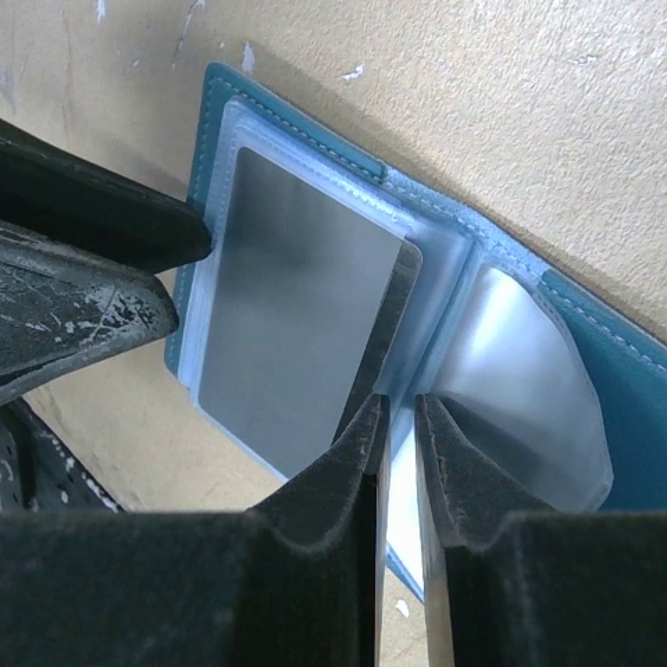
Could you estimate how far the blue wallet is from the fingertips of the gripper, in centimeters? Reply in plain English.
2.6 cm.
